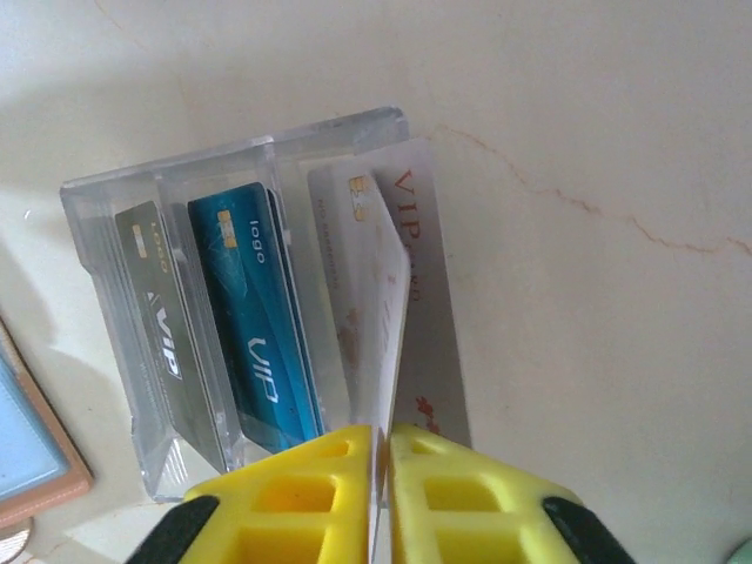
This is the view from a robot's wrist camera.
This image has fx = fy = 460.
Out of the blue card at (253, 319) and the dark card at (154, 306), which is closer to the end effector?
The blue card.
